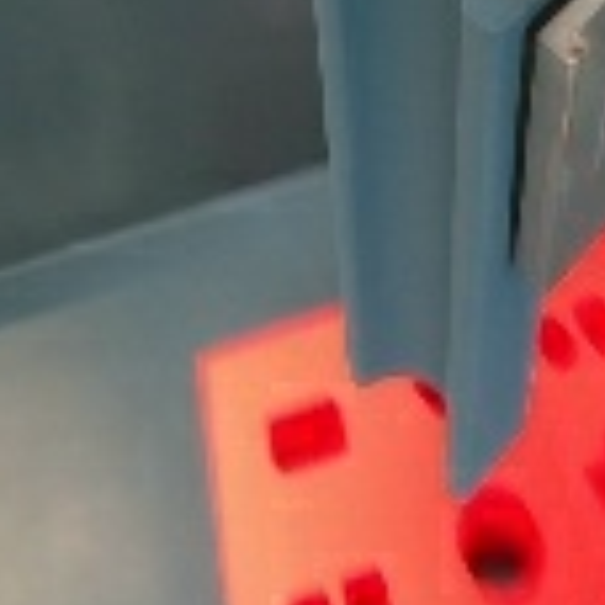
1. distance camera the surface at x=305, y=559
Around 14.8 in
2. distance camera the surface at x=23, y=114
Around 19.8 in
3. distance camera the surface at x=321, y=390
Around 16.3 in
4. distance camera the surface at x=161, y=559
Around 17.5 in
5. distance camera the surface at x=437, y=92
Around 5.4 in
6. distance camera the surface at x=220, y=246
Around 21.0 in
